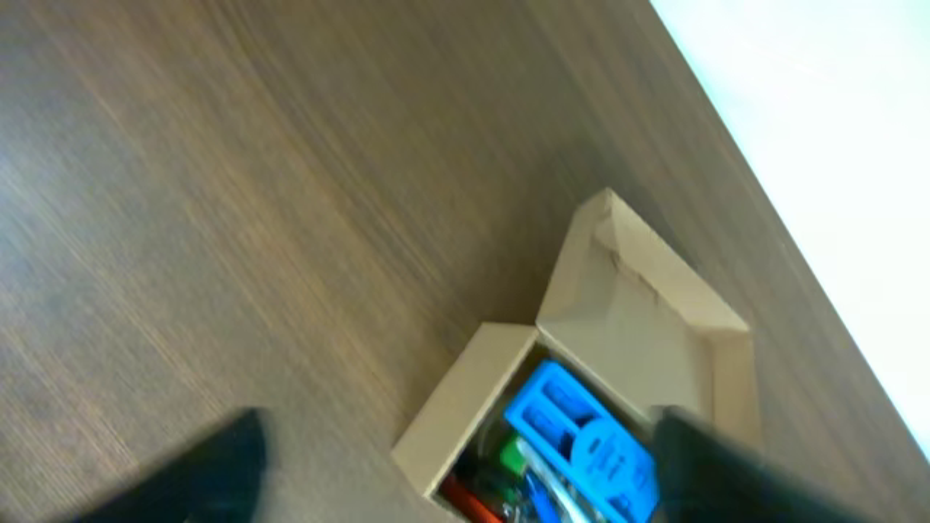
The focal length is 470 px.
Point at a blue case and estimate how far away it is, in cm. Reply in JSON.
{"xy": [554, 413], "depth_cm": 33.1}
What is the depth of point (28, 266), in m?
0.319
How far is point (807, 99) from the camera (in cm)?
47.9
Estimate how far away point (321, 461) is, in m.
0.368
